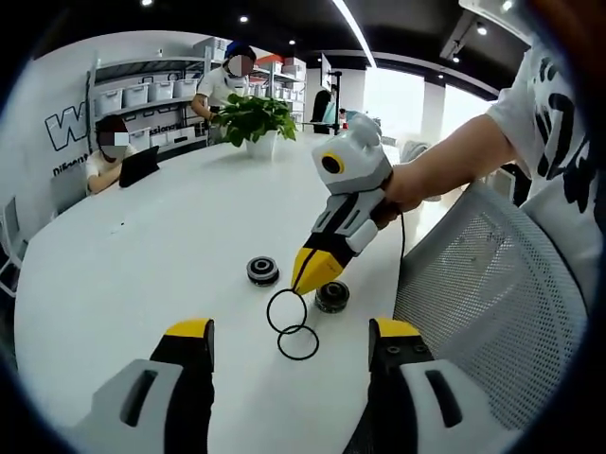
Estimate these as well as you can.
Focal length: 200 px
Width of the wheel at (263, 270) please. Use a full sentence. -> Edge to edge, the wheel at (263, 270) spans 4.3 cm.
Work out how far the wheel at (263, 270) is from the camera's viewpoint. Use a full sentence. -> Relative to the camera, the wheel at (263, 270) sits at a depth of 25.6 cm.
